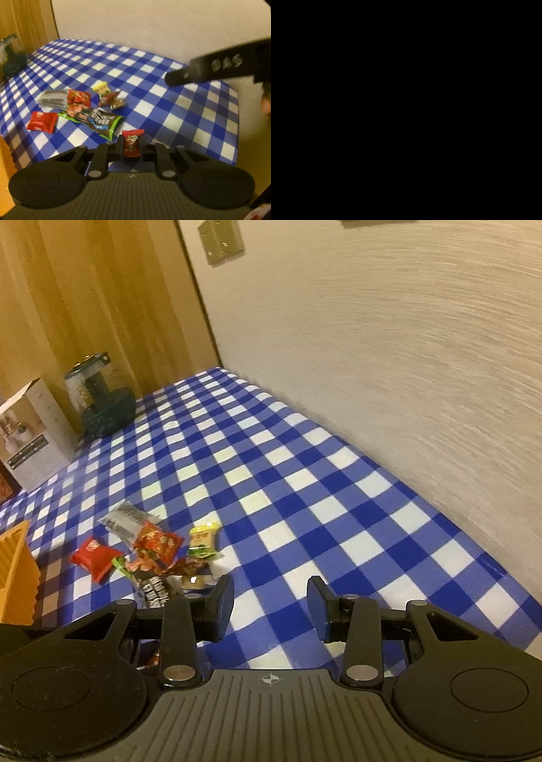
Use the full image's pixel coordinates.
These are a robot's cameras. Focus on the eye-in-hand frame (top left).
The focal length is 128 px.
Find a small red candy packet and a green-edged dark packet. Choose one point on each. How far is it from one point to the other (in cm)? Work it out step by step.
Small red candy packet: at (132, 143), depth ≈ 14.3 cm
Green-edged dark packet: at (95, 119), depth ≈ 18.1 cm
Difference across the image ≈ 6.0 cm
Depth difference = 18.1 − 14.3 = 3.8 cm
Distance = √(difference across the image² + depth difference²) = √(6.0² + 3.8²) = 7.1 cm
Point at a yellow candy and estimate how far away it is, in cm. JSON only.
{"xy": [101, 88], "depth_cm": 24.2}
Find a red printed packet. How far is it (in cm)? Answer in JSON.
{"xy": [79, 99], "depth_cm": 20.7}
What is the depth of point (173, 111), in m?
0.21
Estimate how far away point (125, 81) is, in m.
0.26
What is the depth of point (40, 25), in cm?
37.1
